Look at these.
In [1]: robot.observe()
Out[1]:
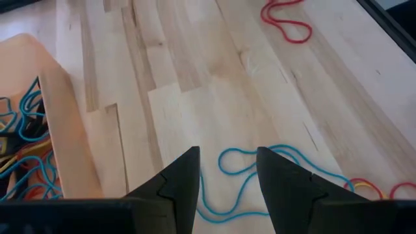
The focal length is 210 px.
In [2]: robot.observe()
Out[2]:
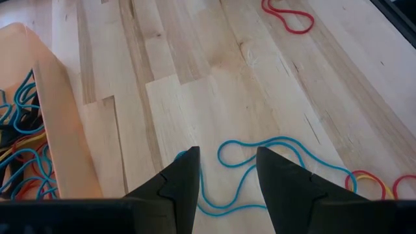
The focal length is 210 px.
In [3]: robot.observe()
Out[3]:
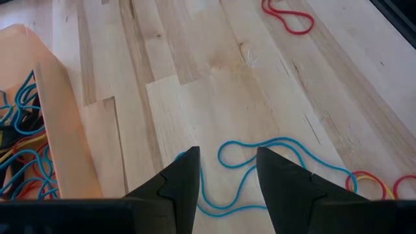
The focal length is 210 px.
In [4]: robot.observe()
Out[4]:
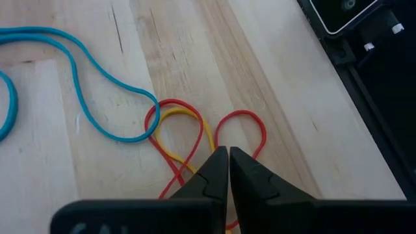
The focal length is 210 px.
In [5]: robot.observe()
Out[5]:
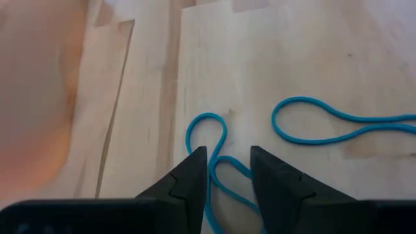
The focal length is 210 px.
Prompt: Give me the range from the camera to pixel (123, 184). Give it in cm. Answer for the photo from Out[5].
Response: 12.3

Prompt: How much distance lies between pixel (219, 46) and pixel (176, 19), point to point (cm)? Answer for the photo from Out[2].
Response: 8.6

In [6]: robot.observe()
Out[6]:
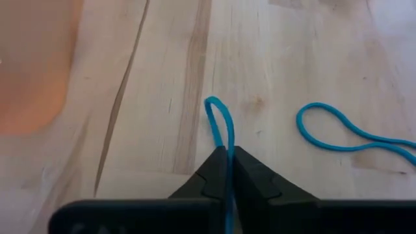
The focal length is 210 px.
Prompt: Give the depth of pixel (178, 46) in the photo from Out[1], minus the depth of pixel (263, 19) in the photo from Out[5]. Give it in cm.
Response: 14.6

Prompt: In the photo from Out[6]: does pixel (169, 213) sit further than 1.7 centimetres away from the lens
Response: Yes.

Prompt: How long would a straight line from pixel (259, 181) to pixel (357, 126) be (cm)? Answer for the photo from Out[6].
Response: 10.3

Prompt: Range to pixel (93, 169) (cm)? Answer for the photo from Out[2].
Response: 23.9

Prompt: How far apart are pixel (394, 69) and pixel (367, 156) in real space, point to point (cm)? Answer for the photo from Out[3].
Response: 11.0

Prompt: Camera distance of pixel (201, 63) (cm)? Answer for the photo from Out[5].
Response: 15.2

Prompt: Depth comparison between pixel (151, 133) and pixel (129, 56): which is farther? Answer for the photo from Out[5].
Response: pixel (129, 56)

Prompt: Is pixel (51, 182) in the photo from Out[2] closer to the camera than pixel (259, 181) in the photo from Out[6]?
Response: No.

